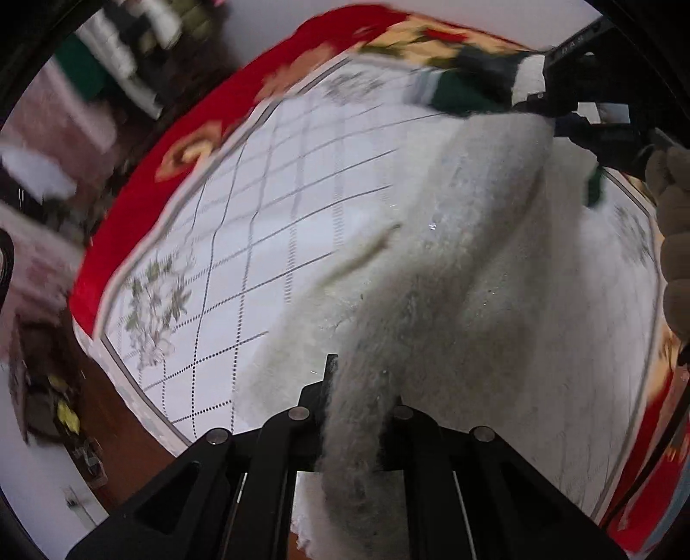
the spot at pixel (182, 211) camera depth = 34.4 cm
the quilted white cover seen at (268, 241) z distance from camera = 30.4 cm
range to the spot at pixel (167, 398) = 24.6 cm
